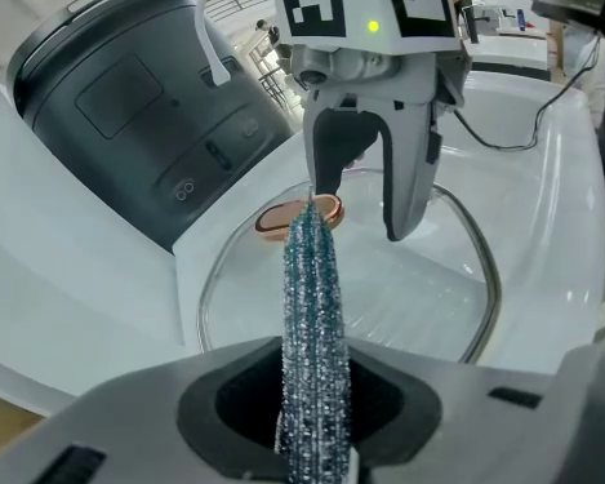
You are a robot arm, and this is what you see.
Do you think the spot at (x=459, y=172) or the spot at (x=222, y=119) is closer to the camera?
the spot at (x=459, y=172)
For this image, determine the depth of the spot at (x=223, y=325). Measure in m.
0.20 meters
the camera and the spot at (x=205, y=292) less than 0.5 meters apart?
yes
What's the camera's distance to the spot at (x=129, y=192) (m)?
0.33 meters
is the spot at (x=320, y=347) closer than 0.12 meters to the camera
yes
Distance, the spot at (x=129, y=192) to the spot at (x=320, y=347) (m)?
0.49 meters
